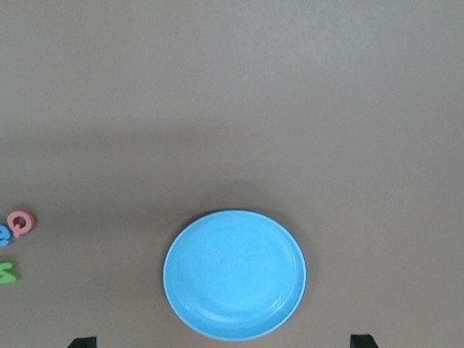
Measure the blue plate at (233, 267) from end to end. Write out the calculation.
True size ≈ 19.6 cm
Endpoints: (164, 275), (305, 275)
Apparent size = 305 − 164 = 141 px
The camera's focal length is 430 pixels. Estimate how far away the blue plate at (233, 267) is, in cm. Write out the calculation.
Distance from the camera = focal length × true size / apparent size = 430 × 19.6 / 141 = 59.8 cm
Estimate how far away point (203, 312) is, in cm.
62.2
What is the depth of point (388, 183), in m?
0.590
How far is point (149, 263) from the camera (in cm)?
60.7
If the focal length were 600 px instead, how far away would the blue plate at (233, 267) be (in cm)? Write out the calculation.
Distance from the camera = focal length × true size / apparent size = 600 × 19.6 / 141 = 83.4 cm
